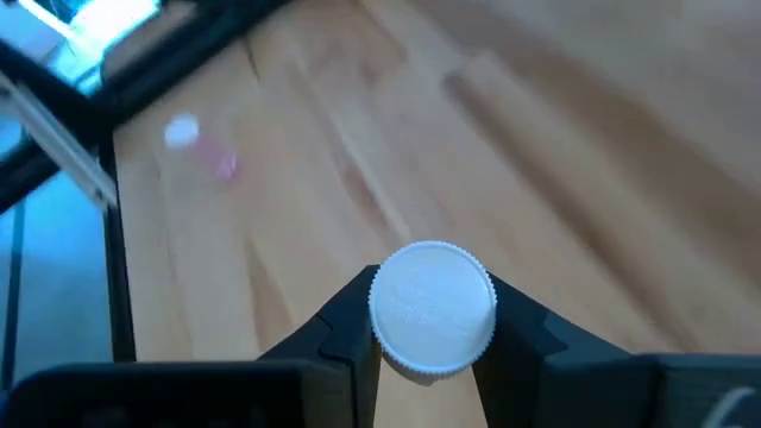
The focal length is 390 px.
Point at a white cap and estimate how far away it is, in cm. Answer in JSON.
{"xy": [432, 289], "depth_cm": 8.0}
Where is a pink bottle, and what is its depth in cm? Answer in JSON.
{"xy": [215, 155], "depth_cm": 35.8}
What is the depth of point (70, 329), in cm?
33.1
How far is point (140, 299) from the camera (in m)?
0.318
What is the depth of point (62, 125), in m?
0.371
